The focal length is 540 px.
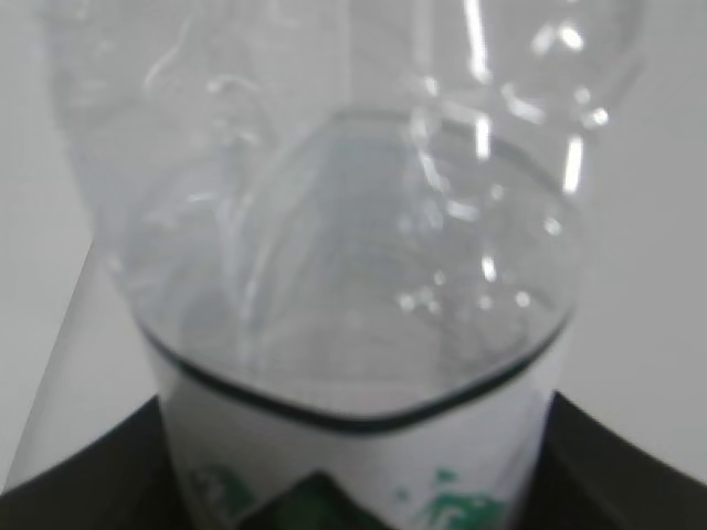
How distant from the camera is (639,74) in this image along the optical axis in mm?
476

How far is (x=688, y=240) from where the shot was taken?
1.395 ft

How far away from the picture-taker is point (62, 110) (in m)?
0.484

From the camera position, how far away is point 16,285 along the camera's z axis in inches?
17.85

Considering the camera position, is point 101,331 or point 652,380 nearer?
point 652,380

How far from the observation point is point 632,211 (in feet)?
1.465

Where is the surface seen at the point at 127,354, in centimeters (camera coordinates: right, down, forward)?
(-21.2, 10.3, 50.7)

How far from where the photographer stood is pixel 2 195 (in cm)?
43.4

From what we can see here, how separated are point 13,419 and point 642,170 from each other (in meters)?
0.562

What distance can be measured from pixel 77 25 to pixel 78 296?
0.250 m

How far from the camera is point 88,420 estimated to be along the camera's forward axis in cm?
48.0

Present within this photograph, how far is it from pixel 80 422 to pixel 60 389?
39 millimetres

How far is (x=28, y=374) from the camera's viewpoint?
0.470m

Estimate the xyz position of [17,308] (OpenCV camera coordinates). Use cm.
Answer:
(-28.2, 5.3, 45.6)

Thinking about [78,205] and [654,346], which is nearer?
[654,346]

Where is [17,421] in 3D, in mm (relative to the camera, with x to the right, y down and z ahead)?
(-284, 148, 458)

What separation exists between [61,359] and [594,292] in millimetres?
474

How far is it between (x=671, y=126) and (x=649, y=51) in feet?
0.246

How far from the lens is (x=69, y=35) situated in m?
0.472
